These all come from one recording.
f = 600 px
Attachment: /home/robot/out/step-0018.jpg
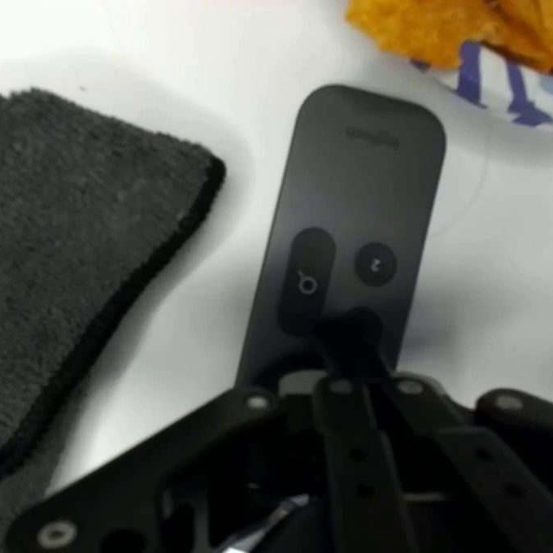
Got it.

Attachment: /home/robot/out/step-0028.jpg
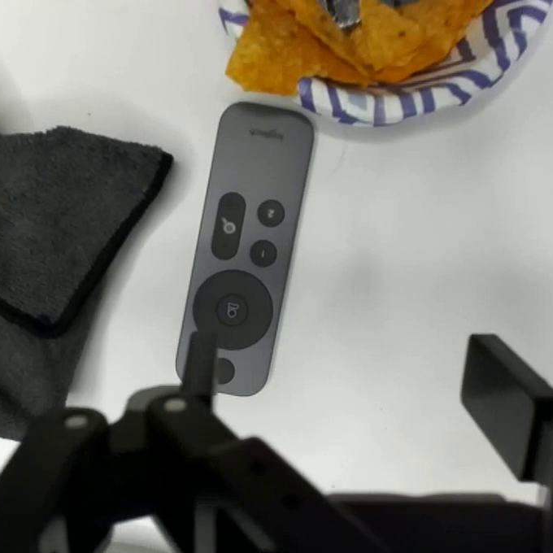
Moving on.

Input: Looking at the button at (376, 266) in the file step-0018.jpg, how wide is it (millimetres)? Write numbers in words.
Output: Fourteen millimetres
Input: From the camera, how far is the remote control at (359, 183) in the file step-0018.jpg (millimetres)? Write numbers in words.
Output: One hundred eighty-one millimetres
